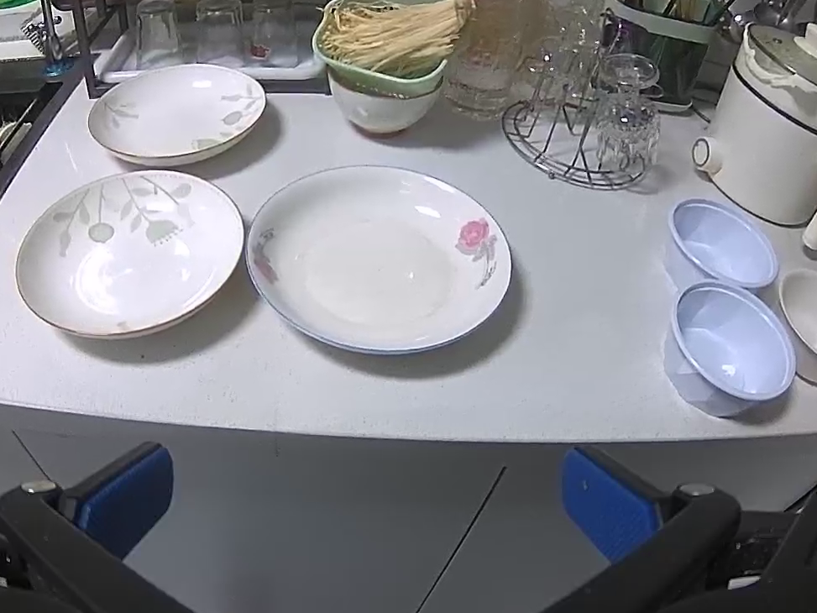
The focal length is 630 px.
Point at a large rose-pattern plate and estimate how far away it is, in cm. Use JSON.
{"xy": [380, 258], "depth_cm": 51.0}
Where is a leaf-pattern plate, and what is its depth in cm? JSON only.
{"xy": [131, 252], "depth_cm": 49.7}
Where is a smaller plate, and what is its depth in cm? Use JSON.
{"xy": [177, 113], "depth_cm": 64.2}
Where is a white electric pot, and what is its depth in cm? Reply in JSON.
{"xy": [790, 130], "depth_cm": 52.7}
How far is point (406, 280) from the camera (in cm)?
49.7
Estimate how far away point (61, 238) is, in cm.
48.5
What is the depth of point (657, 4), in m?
0.648
